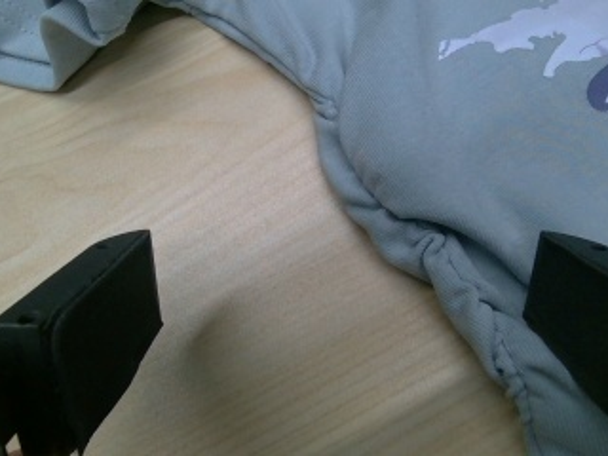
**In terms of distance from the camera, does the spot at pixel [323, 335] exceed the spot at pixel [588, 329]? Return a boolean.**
True

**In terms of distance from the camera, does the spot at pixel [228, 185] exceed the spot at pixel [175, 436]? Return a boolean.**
True

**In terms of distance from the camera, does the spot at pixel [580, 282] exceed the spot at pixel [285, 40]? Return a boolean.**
False

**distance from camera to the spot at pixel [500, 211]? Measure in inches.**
The camera is 3.6 inches from the spot at pixel [500, 211].

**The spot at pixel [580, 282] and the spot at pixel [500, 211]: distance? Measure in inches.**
Best guess: 0.9 inches.

